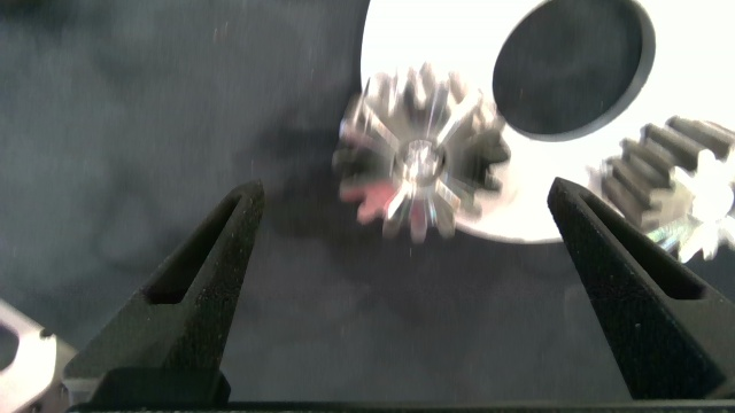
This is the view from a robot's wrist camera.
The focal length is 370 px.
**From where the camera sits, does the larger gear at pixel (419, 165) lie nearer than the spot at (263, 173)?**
yes

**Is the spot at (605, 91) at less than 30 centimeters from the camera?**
yes

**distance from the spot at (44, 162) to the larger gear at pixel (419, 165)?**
Just about 16.3 centimeters.

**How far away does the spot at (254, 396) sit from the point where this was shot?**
Approximately 24.6 centimeters.

